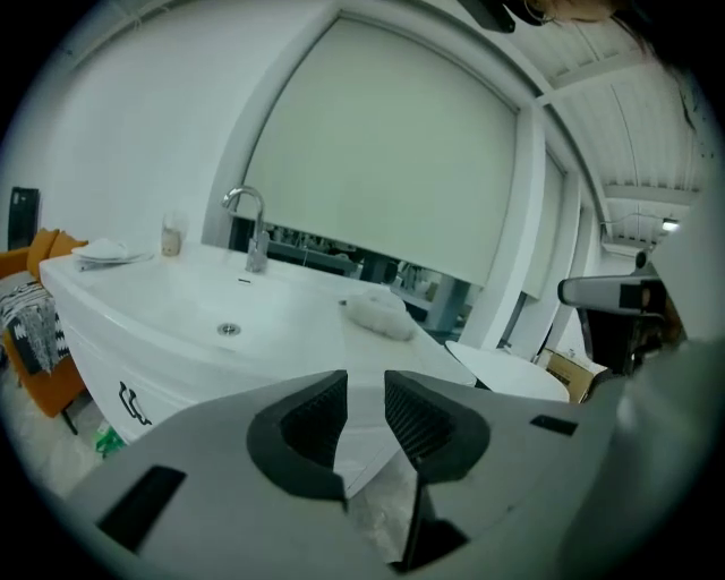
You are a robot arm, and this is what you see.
The distance separating the spot at column 389, row 207 and the tap seen at column 257, row 252 is roughly 57.5 cm.
In camera coordinates, the tap seen at column 257, row 252 has a depth of 45.1 cm.
The spot at column 241, row 245 lies at roughly 75.9 cm from the camera.
The picture puts the spot at column 338, row 276 at a depth of 63.3 cm.
Measured from the camera, the spot at column 389, row 207 is 73.4 cm away.
